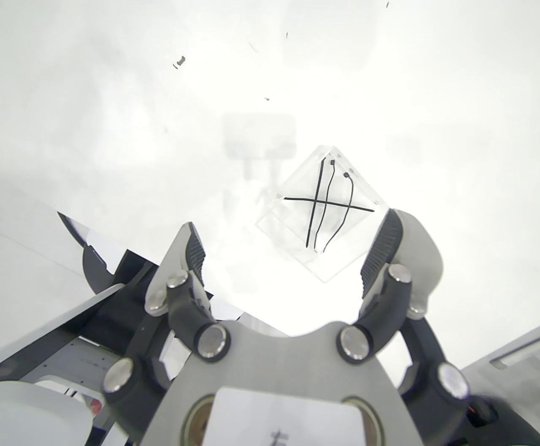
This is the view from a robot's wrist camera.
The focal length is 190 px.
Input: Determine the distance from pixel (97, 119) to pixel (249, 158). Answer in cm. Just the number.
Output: 14.6
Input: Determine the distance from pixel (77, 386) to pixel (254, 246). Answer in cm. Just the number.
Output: 53.1
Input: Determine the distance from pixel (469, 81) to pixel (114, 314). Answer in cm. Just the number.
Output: 81.6
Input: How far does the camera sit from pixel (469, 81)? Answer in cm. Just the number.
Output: 15.4
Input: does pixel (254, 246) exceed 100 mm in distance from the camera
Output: Yes.
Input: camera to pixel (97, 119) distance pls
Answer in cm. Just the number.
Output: 17.7
